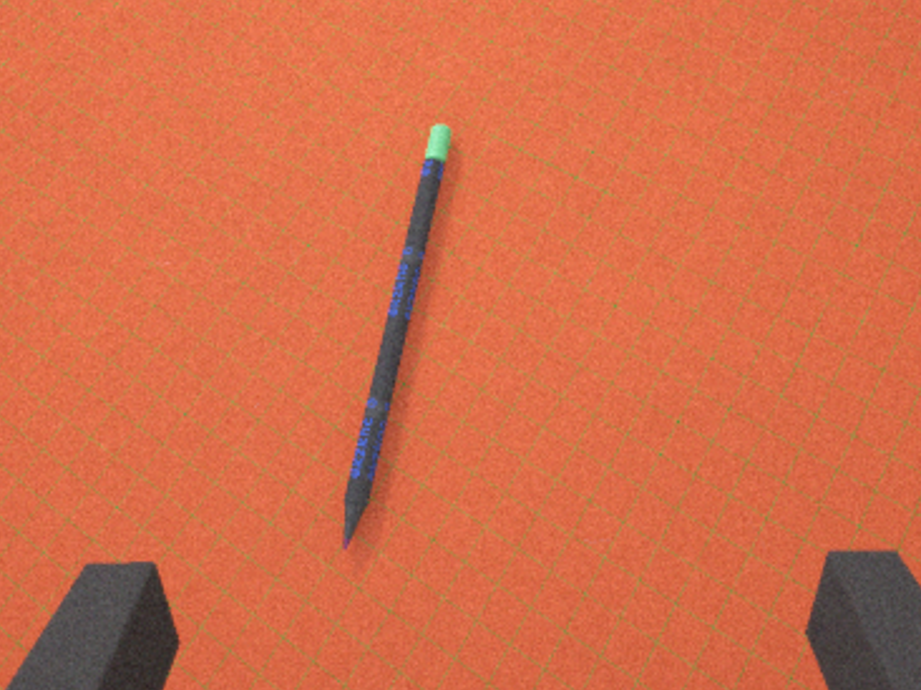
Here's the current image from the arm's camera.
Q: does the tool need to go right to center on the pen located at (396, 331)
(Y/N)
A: N
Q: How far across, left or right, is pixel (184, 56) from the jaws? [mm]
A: Left by 122 mm
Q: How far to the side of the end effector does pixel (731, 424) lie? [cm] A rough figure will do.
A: Right by 8 cm
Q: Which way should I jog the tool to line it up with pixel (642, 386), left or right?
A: Right
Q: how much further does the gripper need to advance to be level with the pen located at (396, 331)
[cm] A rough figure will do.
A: 15 cm
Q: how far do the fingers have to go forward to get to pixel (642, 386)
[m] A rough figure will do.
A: 0.13 m
